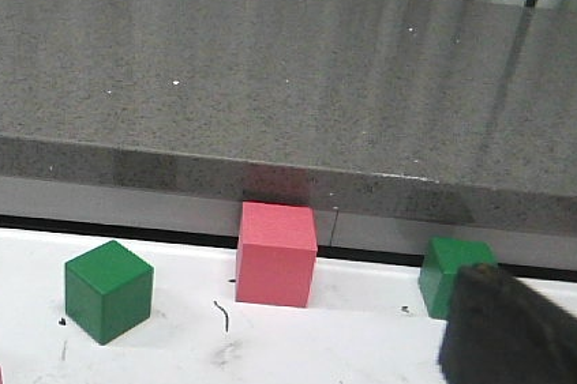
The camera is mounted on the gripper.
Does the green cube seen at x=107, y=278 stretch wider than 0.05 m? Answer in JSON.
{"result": true}

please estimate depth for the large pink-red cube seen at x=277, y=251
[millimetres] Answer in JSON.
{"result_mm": 520}

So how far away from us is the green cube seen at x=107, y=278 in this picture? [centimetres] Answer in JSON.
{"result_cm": 48.2}

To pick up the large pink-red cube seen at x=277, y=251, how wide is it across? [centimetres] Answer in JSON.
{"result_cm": 6.1}

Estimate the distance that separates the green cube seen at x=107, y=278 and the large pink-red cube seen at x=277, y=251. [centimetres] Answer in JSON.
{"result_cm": 13.2}

